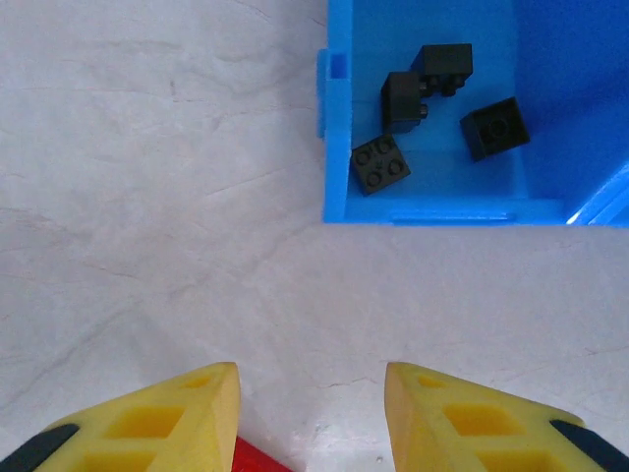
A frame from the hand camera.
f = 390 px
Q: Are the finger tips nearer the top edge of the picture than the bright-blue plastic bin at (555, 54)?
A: no
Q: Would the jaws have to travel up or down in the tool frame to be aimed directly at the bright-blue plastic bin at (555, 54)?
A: up
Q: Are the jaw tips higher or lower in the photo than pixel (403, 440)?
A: higher
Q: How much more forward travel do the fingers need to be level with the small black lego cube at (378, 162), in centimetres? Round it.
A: ~18 centimetres
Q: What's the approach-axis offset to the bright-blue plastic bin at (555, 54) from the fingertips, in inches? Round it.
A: ~7 inches
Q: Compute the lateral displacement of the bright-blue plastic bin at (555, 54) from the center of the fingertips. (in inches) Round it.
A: right by 6 inches
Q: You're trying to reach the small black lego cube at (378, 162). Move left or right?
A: right
